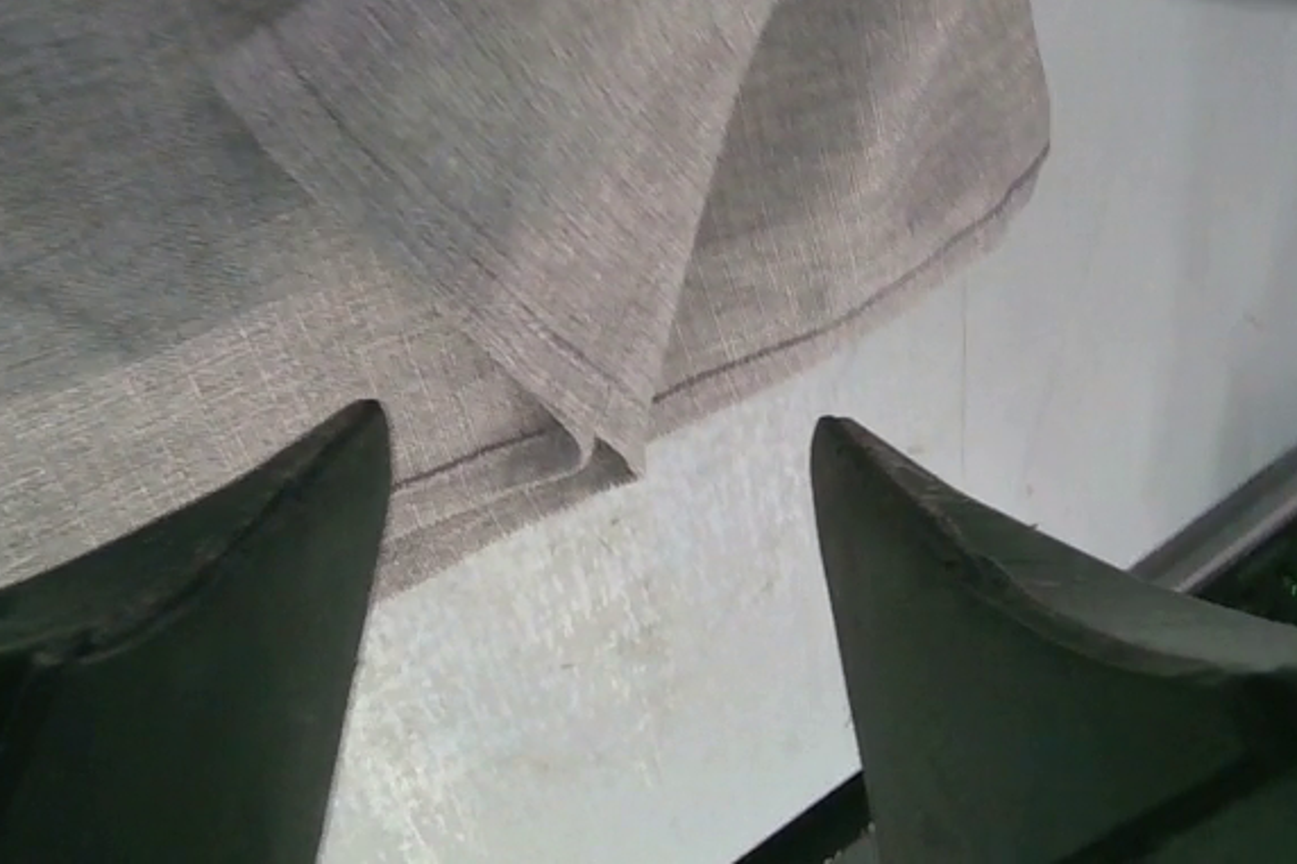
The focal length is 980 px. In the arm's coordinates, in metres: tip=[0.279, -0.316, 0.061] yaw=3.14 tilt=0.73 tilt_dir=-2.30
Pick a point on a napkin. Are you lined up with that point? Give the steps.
Napkin: pixel (549, 230)
Going straight down, the gripper lands at: (510, 370)
Error right in the picture ≈ 0.011 m
Error up in the picture ≈ 0.023 m
Picture right, in the arm's axes = (cos(yaw), sin(yaw)) = (cos(3.14), sin(3.14)) = (-1.000, 0.002)
Picture up, in the arm's axes = (-sin(yaw), cos(yaw)) = (-0.002, -1.000)
Move = error right × picture right + error up × picture up = 0.011 × (-1.000, 0.002) + 0.023 × (-0.002, -1.000) = (-0.011, -0.023) m
New position = tip + move = (0.279, -0.316) + (-0.011, -0.023) = (0.268, -0.339) m
Distance to move = √((-0.011)² + (-0.023)²) = 0.025 m
Lined up (within 0.02 m)? 0.025 ≥ 0.02, so no
